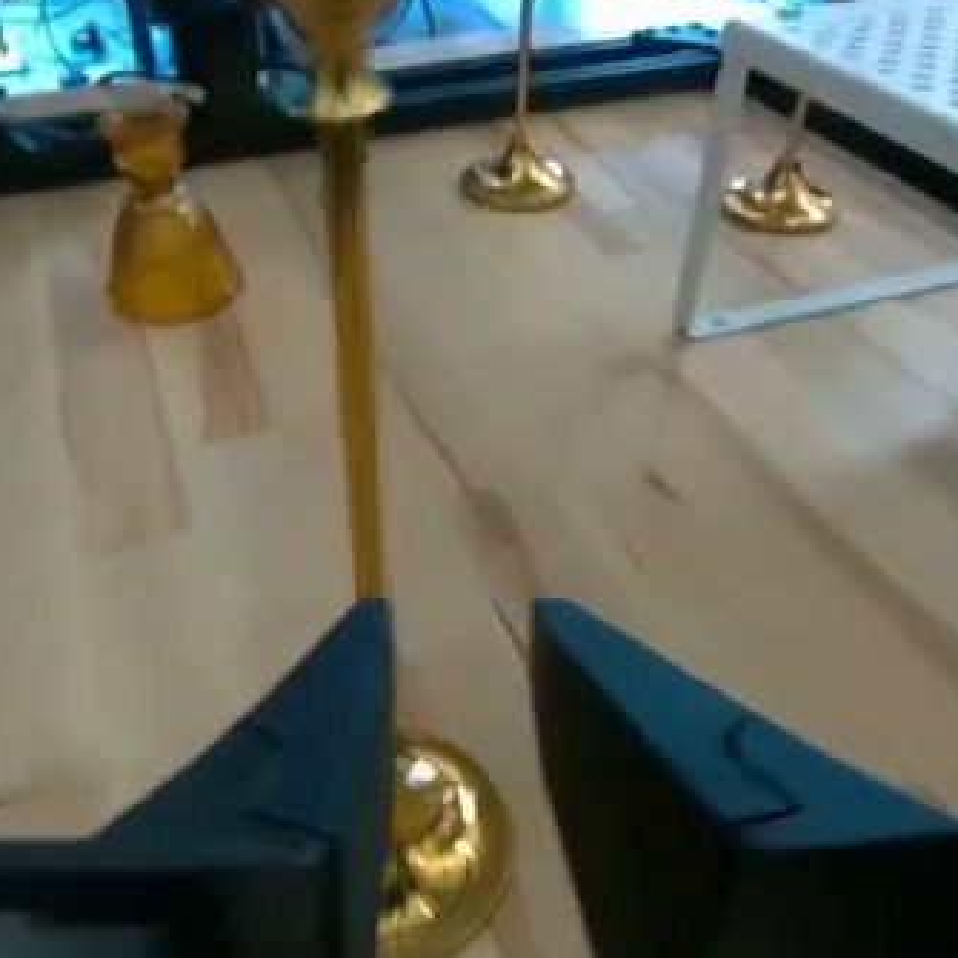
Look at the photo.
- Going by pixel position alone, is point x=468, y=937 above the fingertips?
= No.
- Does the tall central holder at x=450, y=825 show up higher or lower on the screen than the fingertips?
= Lower.
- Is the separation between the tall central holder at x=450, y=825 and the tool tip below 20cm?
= Yes.
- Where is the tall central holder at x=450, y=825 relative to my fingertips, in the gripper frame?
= Right: 0.5cm, down: 11.6cm and forward: 10.8cm.
